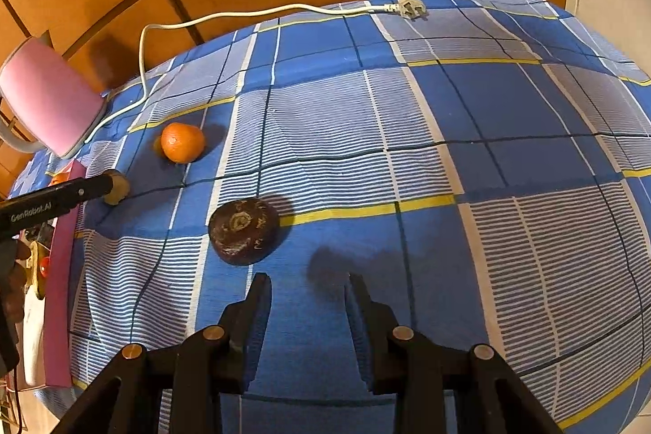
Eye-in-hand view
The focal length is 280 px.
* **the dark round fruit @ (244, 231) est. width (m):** 0.04
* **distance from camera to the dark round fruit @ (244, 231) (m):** 0.16
